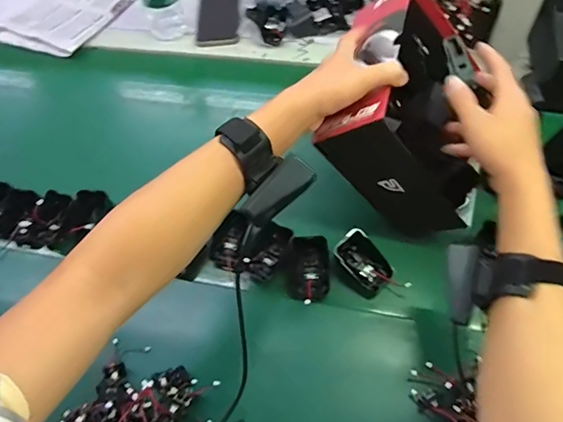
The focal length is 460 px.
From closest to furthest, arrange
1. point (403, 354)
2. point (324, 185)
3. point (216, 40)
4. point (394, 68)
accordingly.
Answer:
point (394, 68) < point (403, 354) < point (324, 185) < point (216, 40)

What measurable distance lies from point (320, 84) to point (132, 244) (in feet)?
0.751

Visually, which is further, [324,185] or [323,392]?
[324,185]

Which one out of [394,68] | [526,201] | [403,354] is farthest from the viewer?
[403,354]

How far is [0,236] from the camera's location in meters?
0.623

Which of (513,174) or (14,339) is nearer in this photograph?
(14,339)

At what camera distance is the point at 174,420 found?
1.530 feet

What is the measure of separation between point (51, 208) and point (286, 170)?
381 mm

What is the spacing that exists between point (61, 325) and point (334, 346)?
0.396 m

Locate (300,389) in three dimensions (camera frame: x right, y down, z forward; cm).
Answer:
(2.6, 24.0, 62.9)

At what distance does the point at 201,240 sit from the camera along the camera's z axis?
1.296 feet

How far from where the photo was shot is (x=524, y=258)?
359 millimetres

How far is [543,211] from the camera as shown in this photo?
380mm

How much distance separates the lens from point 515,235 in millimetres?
380

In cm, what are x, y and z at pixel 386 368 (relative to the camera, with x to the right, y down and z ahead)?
(13.3, 19.8, 58.8)

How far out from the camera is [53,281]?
1.075ft

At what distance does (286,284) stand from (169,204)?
26.1 centimetres

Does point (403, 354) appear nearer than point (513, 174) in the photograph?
No

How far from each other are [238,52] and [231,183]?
0.468 metres

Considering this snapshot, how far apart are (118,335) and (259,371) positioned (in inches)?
8.16

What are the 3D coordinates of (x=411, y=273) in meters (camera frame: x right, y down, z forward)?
(0.161, 0.077, 0.571)

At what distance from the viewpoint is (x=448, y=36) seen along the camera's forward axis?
55.4 centimetres

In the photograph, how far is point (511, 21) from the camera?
2.095 feet
